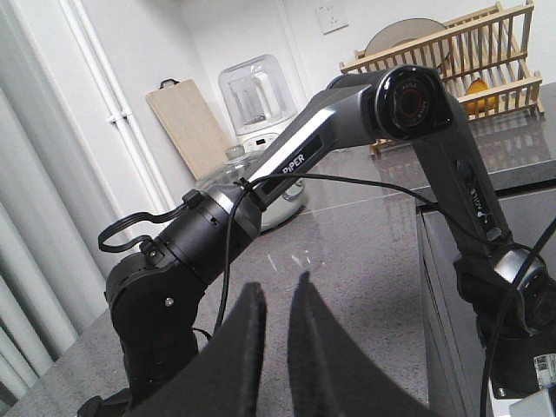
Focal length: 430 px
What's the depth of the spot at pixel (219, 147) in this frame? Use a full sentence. Along the camera's viewing axis, the spot at pixel (219, 147) is 1327 mm out.
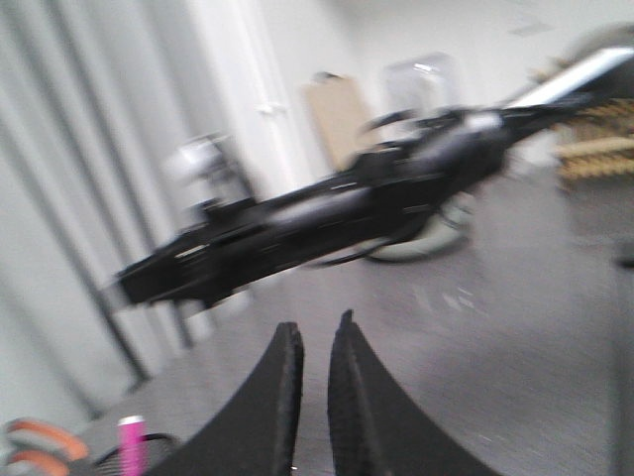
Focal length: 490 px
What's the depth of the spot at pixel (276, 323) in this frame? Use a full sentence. Along the camera's viewing axis, the spot at pixel (276, 323) is 828 mm out.
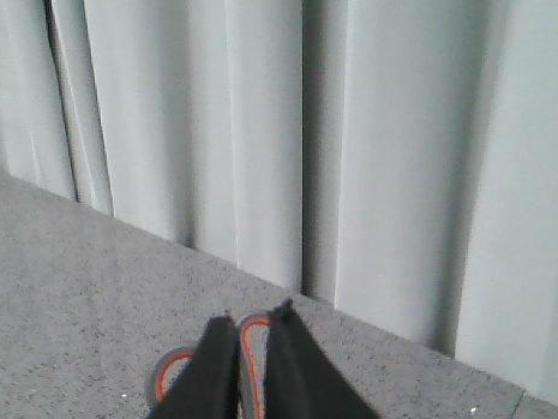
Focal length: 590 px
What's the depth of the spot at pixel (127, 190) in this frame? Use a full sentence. Along the camera's viewing axis, the spot at pixel (127, 190) is 695 mm out.
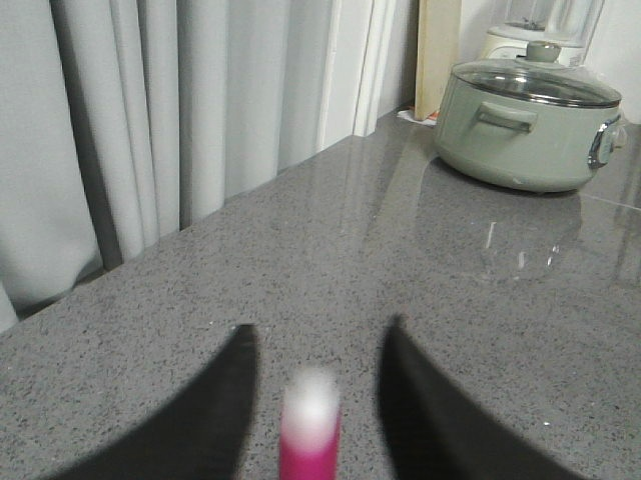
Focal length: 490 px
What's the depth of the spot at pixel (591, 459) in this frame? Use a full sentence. Along the camera's viewing axis, the spot at pixel (591, 459) is 68 mm out.
